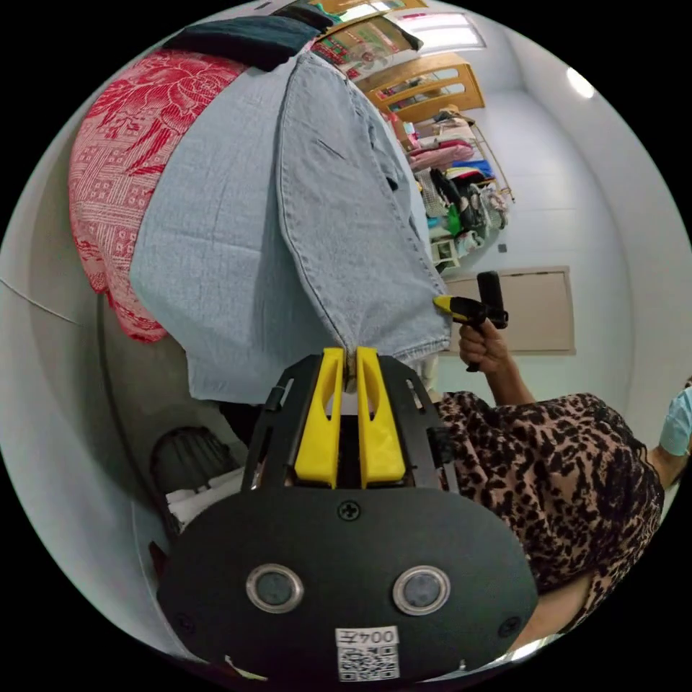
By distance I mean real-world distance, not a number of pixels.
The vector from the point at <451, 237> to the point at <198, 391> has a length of two hundred fifty-two centimetres.
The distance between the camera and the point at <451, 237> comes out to one hundred ninety centimetres.
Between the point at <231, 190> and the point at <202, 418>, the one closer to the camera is the point at <231, 190>.
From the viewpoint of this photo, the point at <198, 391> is thirty-seven centimetres away.
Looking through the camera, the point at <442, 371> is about two hundred forty-seven centimetres away.
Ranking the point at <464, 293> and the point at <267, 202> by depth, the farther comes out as the point at <464, 293>.
